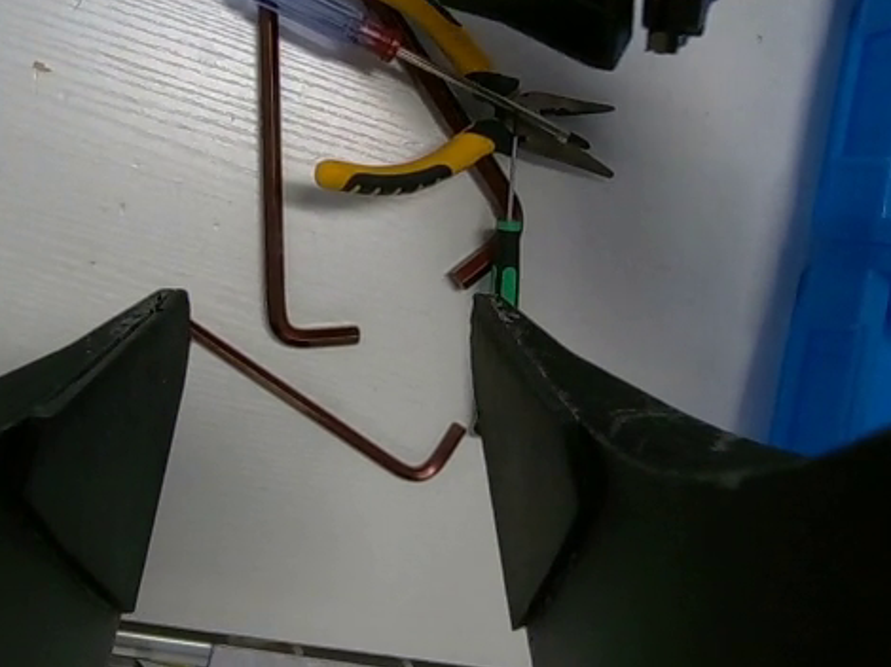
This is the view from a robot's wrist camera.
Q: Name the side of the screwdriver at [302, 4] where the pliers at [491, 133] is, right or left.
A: right
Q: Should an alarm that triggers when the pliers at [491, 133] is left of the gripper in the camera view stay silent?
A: yes
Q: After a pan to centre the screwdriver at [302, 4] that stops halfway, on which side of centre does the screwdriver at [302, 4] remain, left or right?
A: left
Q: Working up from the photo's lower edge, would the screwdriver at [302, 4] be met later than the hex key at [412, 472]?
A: yes
